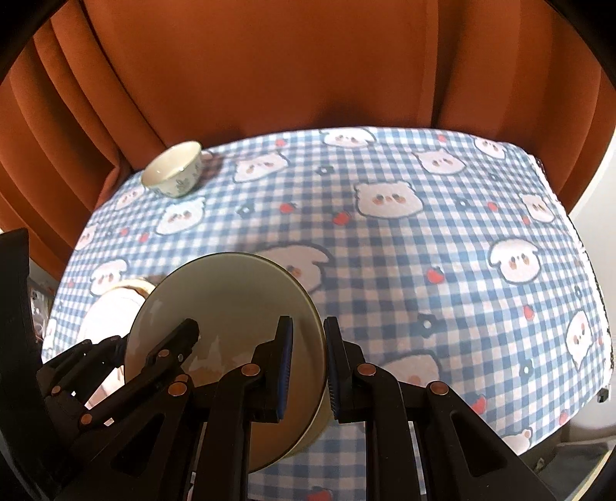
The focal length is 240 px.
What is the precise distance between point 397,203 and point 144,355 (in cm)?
33.9

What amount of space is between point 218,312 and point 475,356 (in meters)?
0.256

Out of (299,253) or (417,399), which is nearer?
(417,399)

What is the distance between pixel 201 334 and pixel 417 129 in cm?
51.0

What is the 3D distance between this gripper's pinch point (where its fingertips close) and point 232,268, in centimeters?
5.6

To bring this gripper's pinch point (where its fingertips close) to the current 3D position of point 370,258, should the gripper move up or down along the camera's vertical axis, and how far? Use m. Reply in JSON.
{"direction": "up", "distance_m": 0.043}

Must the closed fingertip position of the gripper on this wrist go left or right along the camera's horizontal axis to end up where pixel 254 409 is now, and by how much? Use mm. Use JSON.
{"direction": "left", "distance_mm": 17}

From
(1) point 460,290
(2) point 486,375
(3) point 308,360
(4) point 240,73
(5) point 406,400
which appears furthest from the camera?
(4) point 240,73

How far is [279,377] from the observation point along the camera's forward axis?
0.244 ft

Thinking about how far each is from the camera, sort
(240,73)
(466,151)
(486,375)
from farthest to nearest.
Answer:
1. (466,151)
2. (240,73)
3. (486,375)

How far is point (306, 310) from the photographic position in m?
0.110

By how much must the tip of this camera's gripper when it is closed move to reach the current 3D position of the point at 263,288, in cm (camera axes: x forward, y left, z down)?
(0.0, 2.5, -2.3)

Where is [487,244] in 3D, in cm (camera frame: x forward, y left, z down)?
(26.0, -25.3, -2.7)

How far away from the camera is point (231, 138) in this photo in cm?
45.4

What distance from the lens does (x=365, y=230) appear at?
0.296m

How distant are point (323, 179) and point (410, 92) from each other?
26.0cm

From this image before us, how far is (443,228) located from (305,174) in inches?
9.10

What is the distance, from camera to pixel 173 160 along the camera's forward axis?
0.375 meters

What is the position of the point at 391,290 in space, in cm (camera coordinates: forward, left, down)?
(25.0, -9.5, 2.9)

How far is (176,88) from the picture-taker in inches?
12.41

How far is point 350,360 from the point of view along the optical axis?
0.085 meters

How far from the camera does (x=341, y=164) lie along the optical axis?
1.224 ft

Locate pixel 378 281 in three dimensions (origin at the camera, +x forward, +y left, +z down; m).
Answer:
(0.258, -0.081, 0.019)

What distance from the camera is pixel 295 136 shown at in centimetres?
42.9

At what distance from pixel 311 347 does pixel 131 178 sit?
0.659 meters

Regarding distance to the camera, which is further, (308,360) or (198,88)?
(198,88)
